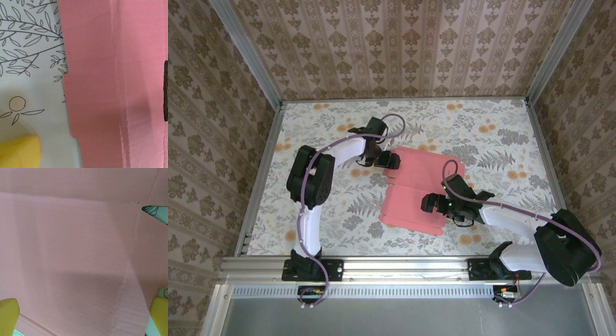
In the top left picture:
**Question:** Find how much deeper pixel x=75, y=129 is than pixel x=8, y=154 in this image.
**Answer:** 26 millimeters

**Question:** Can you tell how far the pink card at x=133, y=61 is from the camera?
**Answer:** 89 millimeters

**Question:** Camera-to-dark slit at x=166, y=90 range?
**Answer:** 102 millimeters

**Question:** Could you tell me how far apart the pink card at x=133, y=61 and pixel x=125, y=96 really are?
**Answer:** 20 millimeters

